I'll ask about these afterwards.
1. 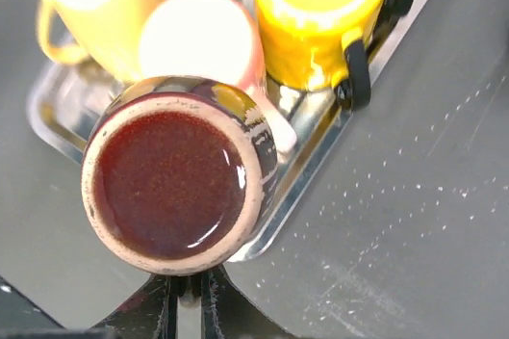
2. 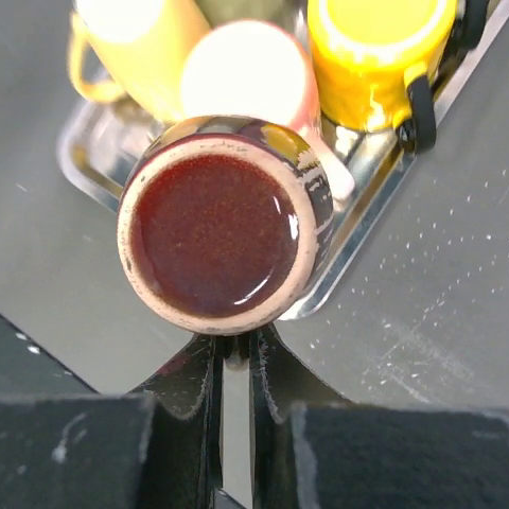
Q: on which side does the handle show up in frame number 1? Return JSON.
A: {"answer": "right"}
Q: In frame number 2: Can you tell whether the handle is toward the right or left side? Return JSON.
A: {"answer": "right"}
